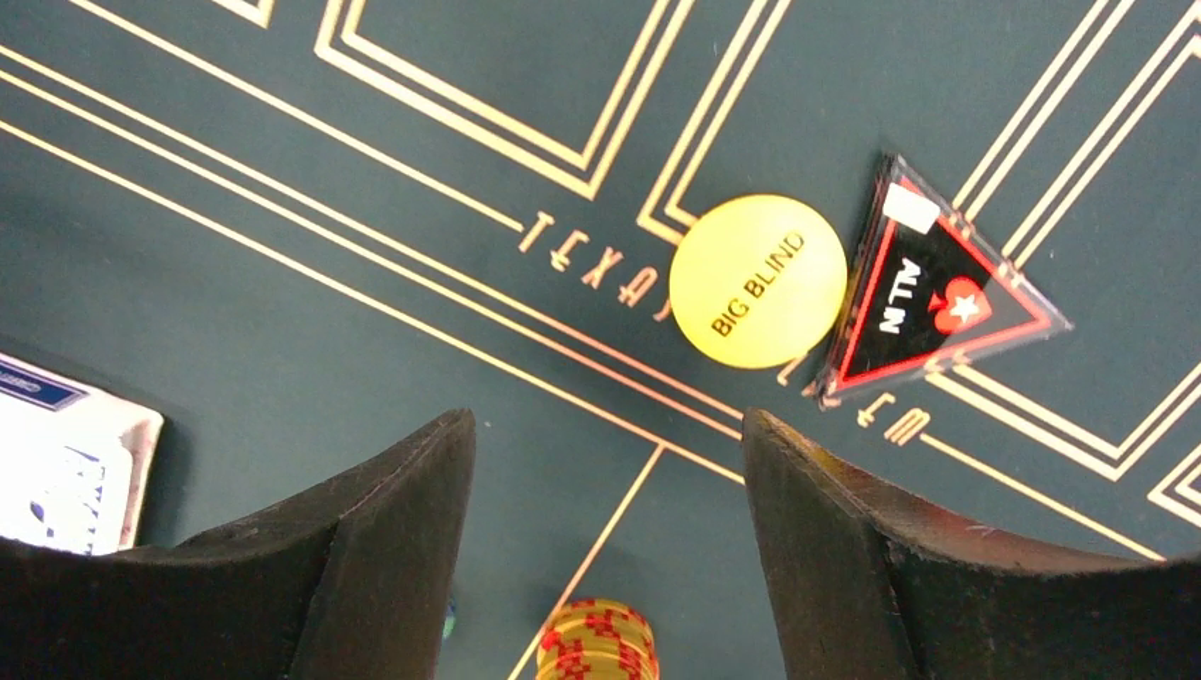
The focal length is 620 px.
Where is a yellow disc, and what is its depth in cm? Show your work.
Position in the image: (756, 282)
Endpoints: (669, 281), (846, 281)
Size in the image = 846 - 669 = 177 px
Real size ~ 4.8 cm
Distance = focal length * real size / size in the image = 620 * 4.8 / 177 = 16.8 cm
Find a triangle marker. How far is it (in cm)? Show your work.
Position in the image: (943, 308)
Endpoints: (819, 404), (982, 238)
Size in the image = sqrt((982 - 819)**2 + (404 - 238)**2) = 233 px
Real size ~ 6.1 cm
Distance = focal length * real size / size in the image = 620 * 6.1 / 233 = 16.2 cm
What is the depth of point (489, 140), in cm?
16.0
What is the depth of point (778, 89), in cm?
15.3
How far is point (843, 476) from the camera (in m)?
0.101
